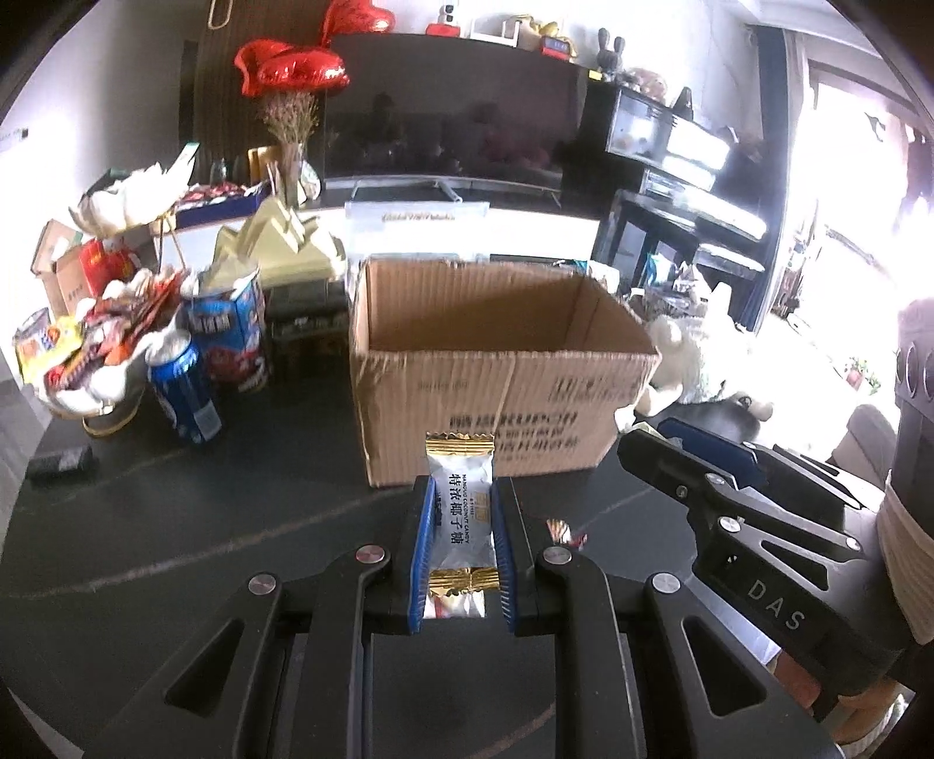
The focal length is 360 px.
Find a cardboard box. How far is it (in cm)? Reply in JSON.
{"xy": [559, 367], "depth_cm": 23.8}
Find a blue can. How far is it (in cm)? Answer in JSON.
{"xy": [180, 380], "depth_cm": 25.5}
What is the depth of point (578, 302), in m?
0.372
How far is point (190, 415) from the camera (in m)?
0.278
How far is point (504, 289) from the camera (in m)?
0.351
